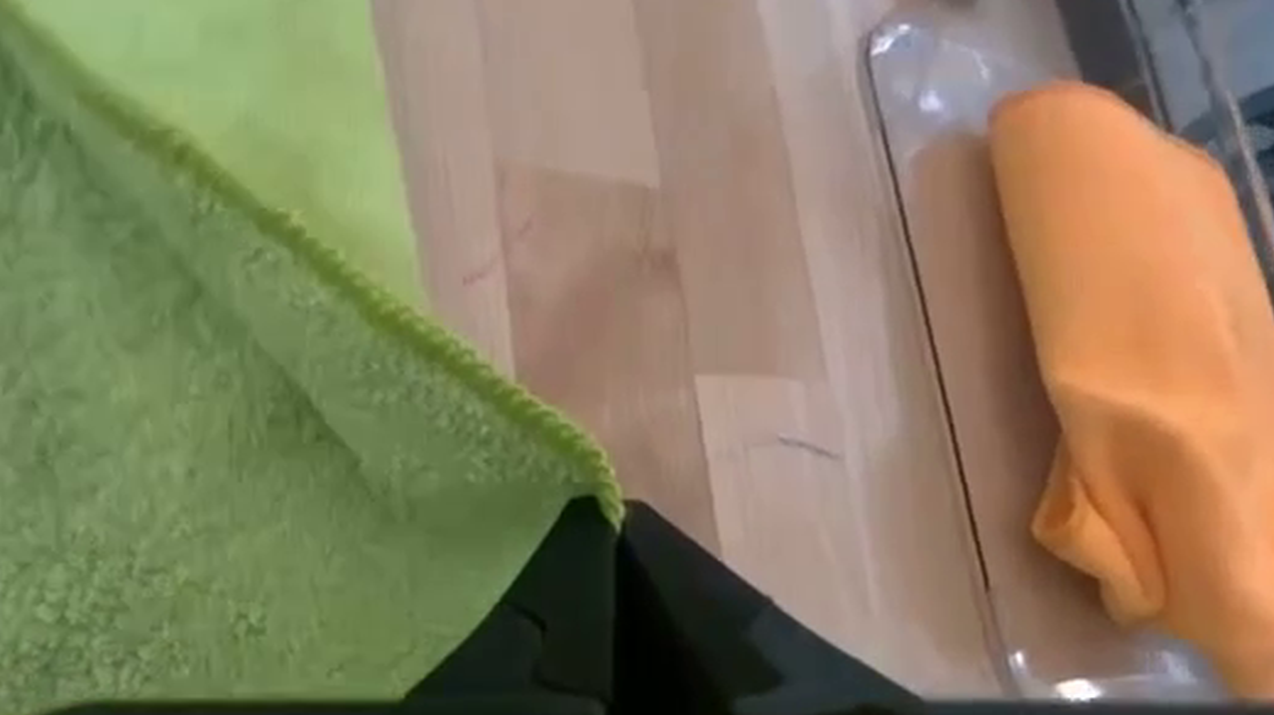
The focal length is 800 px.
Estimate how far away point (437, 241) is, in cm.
16.2
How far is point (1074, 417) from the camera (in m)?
0.219
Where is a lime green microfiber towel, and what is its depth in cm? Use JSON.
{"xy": [50, 464], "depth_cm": 11.5}
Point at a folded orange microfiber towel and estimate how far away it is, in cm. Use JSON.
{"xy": [1142, 393], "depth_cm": 21.3}
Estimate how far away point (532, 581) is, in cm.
8.0
